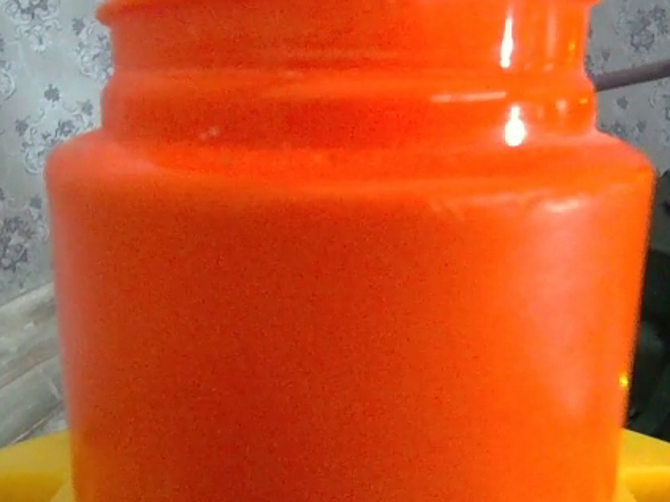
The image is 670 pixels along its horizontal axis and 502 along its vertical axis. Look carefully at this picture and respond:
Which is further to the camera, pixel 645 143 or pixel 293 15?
pixel 645 143

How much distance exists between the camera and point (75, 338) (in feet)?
0.189

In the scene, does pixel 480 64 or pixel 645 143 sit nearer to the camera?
pixel 480 64

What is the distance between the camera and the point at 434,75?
4.8 centimetres

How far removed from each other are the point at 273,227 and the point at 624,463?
0.054 metres

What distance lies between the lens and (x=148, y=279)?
1.96 inches

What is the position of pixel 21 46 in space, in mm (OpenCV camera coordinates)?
(-223, -145, 429)

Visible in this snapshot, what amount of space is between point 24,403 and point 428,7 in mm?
441

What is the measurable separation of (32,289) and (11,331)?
48 millimetres

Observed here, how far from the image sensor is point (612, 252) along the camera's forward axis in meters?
0.053

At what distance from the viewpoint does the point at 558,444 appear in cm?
5.4

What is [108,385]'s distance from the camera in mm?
55

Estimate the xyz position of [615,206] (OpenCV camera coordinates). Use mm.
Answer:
(23, -4, 52)

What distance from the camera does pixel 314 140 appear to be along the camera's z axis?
0.156ft

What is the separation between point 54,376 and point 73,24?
0.255 meters

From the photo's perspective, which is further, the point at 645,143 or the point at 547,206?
the point at 645,143

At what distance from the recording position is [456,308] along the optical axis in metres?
0.047

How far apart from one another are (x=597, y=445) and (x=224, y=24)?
0.163 feet

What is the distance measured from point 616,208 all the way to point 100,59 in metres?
0.496

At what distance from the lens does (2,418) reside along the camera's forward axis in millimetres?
403

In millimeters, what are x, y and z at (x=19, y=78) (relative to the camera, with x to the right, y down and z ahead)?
(-228, -125, 438)
